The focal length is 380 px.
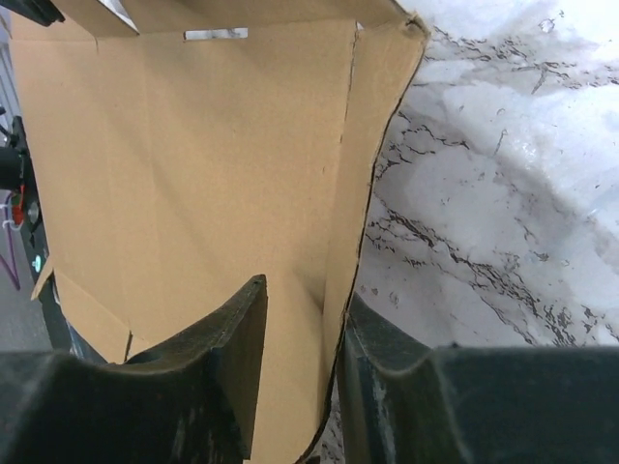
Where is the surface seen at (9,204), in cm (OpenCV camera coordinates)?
(-48.8, -4.9, 60.3)

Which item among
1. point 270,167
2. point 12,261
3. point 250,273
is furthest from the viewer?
point 12,261

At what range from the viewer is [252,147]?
18.2 centimetres

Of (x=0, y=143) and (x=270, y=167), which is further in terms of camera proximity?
(x=0, y=143)

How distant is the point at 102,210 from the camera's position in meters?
0.311

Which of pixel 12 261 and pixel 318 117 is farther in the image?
pixel 12 261

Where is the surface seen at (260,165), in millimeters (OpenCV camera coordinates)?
(-25, -33, 181)

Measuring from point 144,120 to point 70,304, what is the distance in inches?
11.30

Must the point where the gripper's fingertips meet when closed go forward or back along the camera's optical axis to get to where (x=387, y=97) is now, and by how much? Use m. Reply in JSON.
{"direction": "back", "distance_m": 0.028}

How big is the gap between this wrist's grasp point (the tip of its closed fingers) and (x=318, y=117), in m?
0.068

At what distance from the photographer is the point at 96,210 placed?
319mm

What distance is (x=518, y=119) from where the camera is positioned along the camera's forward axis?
0.173 metres

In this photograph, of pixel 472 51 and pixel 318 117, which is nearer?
pixel 318 117

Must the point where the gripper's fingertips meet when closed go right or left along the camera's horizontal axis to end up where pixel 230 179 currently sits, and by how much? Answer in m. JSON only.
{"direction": "left", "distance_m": 0.037}

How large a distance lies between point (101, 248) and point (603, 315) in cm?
35.0

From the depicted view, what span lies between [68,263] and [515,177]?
421 mm

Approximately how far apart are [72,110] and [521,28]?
328mm

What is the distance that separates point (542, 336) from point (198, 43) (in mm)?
217

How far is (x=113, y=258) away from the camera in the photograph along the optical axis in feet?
1.031

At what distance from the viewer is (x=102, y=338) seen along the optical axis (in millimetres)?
380

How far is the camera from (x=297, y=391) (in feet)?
0.649

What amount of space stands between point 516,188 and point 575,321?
0.204 feet

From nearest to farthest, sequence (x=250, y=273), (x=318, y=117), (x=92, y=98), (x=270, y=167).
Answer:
(x=318, y=117)
(x=270, y=167)
(x=250, y=273)
(x=92, y=98)

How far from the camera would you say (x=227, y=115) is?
0.622 feet

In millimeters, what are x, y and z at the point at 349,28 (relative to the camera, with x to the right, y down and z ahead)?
(13, -74, 135)

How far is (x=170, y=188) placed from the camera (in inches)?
9.30

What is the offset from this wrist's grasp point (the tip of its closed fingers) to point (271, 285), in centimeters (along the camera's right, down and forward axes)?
(-1.5, 0.6, 4.3)
